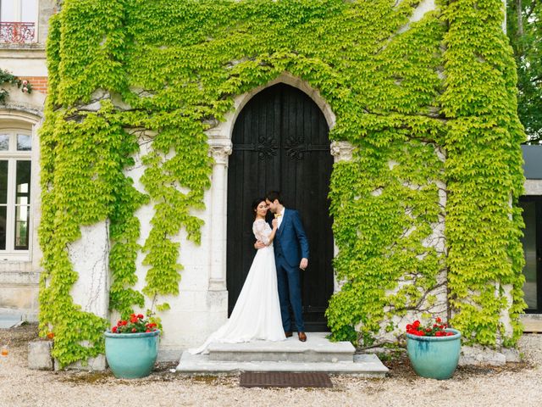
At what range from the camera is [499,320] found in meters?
6.43

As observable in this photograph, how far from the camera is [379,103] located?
21.9 feet

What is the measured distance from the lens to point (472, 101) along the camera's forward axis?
6.50m

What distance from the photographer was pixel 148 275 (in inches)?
260

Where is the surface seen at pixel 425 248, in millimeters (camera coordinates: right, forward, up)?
(2082, 6617, -610)

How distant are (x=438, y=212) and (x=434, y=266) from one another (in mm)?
731

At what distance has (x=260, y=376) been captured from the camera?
566 centimetres

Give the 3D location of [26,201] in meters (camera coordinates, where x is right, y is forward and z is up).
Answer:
(-4.77, 9.59, 0.04)

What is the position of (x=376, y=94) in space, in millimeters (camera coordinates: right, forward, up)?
(1433, 6676, 1479)

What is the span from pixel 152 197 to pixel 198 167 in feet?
2.45

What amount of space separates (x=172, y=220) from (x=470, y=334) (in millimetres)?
4209

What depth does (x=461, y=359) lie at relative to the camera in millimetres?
6406

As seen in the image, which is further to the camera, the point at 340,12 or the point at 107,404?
the point at 340,12

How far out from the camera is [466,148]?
255 inches

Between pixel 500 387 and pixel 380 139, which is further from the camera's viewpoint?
pixel 380 139

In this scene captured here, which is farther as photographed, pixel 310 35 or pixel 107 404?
pixel 310 35

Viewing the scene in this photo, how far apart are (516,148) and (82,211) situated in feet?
19.0

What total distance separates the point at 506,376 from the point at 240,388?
3189 millimetres

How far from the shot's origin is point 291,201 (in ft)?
23.2

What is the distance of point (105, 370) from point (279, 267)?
2.56 meters

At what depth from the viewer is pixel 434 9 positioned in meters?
6.81
